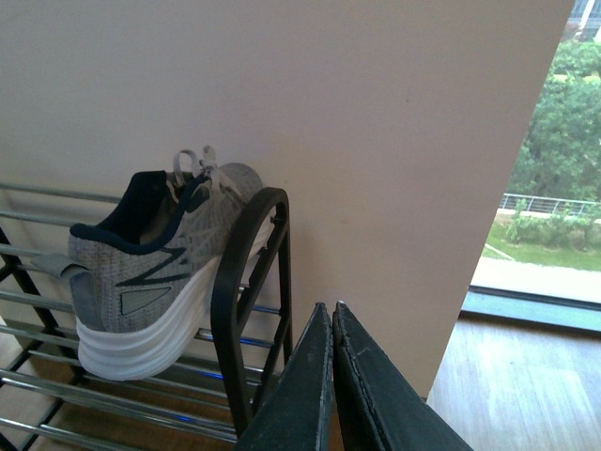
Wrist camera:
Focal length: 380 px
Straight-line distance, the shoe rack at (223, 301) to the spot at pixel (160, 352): 6 cm.
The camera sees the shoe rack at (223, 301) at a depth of 28 cm.
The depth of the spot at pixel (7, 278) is 64 cm.
